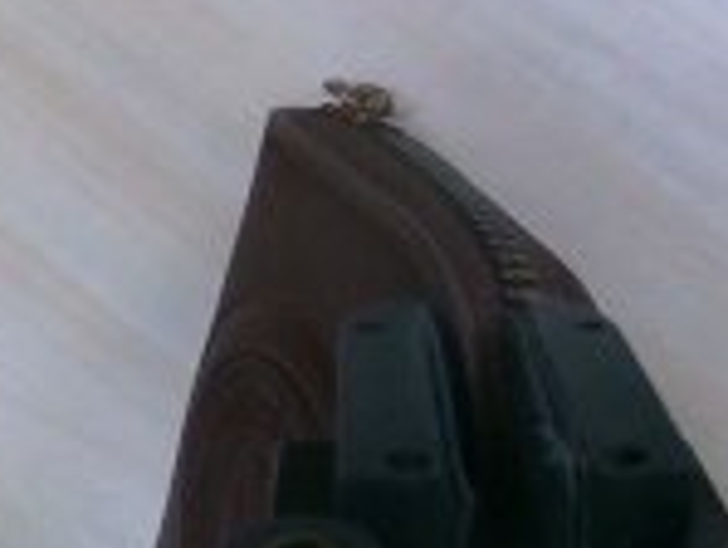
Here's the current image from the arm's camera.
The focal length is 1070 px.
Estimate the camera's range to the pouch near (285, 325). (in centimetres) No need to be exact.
17
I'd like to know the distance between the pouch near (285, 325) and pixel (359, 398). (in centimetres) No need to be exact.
8
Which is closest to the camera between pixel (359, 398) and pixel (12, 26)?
pixel (359, 398)
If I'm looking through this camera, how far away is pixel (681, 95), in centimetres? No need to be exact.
19
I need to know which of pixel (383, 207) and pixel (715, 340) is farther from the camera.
pixel (715, 340)
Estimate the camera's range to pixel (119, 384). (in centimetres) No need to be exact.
21
